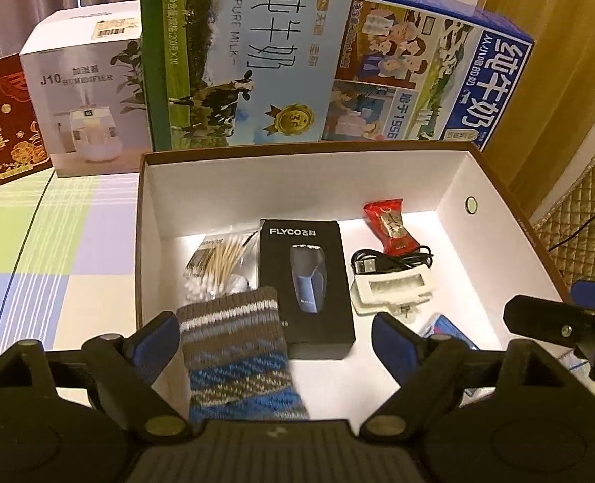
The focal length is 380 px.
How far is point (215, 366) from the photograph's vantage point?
27.0cm

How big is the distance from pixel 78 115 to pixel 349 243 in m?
0.328

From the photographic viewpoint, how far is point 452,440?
0.183 feet

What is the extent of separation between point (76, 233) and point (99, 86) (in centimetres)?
15.8

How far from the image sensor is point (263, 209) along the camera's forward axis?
376 mm

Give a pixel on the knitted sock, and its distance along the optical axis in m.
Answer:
(236, 356), 0.271 m

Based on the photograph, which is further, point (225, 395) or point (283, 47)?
point (283, 47)

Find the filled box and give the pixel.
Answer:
(301, 151)

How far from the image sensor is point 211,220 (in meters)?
0.372

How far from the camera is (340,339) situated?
0.974 ft

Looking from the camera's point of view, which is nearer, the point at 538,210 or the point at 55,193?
the point at 55,193

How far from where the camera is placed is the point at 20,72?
11.47 inches

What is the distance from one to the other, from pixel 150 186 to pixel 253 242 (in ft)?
0.351

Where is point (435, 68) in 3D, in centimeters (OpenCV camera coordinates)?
(17.7, -21.8, 42.3)

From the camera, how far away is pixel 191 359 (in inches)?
10.78

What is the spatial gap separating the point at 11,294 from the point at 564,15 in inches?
35.98

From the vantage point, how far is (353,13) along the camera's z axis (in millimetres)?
357

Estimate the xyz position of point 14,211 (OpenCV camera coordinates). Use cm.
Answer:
(-33.2, -3.3, 35.5)

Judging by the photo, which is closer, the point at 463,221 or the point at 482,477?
the point at 482,477
